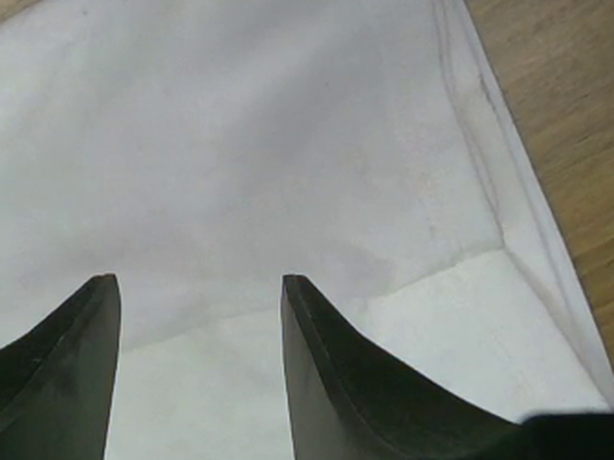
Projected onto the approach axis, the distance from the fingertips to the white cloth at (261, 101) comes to 7.4 centimeters.
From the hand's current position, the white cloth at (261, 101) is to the right.
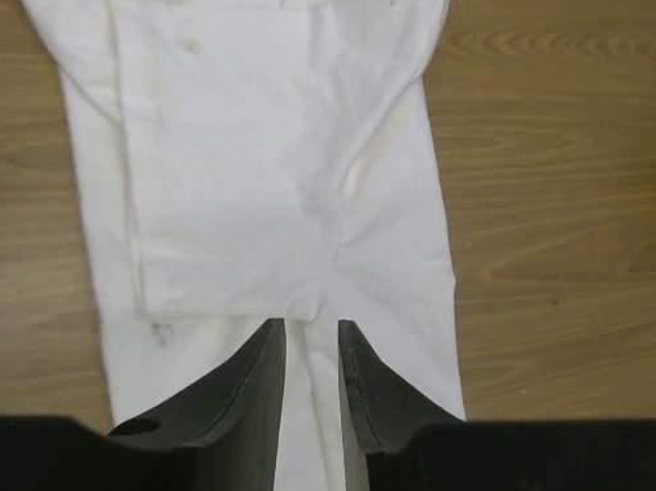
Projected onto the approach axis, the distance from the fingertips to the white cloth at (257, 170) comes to 16.9 centimeters.
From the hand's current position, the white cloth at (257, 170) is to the left.
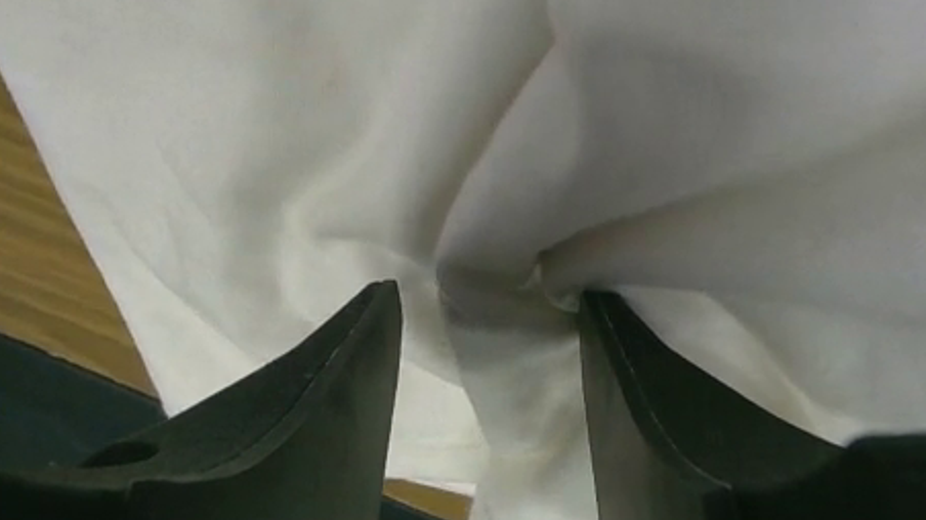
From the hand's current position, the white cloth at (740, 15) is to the right.
